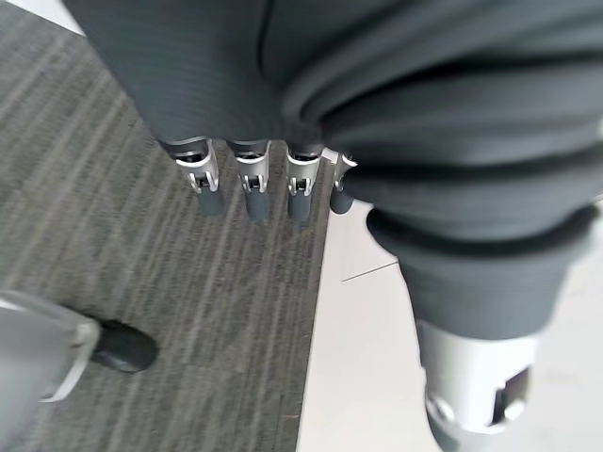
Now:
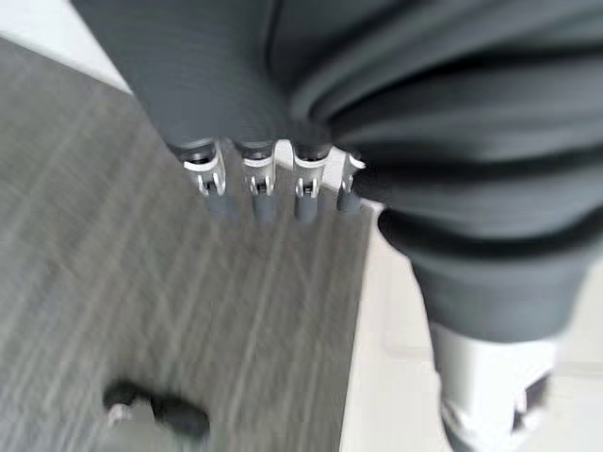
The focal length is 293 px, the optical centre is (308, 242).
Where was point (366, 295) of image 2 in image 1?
[331, 242]
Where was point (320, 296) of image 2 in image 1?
[284, 238]
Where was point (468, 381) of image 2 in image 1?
on the gripper
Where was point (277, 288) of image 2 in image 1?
[238, 228]
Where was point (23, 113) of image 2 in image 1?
out of view
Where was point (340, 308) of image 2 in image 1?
[305, 252]
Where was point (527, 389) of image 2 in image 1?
on the gripper
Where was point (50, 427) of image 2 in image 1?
out of view
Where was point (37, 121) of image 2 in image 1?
[2, 63]
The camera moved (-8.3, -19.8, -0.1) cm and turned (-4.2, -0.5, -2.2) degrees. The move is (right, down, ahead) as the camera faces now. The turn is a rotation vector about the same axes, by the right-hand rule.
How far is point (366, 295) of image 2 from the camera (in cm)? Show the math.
Match in image 1: (331, 242)
Lens distortion: small
With the camera's turn undone = (331, 242) rotated by (4.2, 0.5, 2.2) degrees = (334, 221)
Disparity in y = 221 - 295 = -74 px
Pixels from centre = 221 - 242 = -21 px
Depth = (focal length · move down - pixels from centre · move ahead) / disparity = (293 · (-19.8) - (-21) · (-0.1)) / (-74) = (-5801.4 - 2.1) / (-74) = -5803.5 / (-74) = 78.4 cm
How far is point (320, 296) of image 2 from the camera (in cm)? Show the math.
Match in image 1: (284, 238)
Lens distortion: small
With the camera's turn undone = (284, 238) rotated by (4.2, 0.5, 2.2) degrees = (287, 216)
Disparity in y = 216 - 296 = -80 px
Pixels from centre = 216 - 242 = -26 px
Depth = (focal length · move down - pixels from centre · move ahead) / disparity = (293 · (-19.8) - (-26) · (-0.1)) / (-80) = (-5801.4 - 2.6) / (-80) = -5804 / (-80) = 72.5 cm
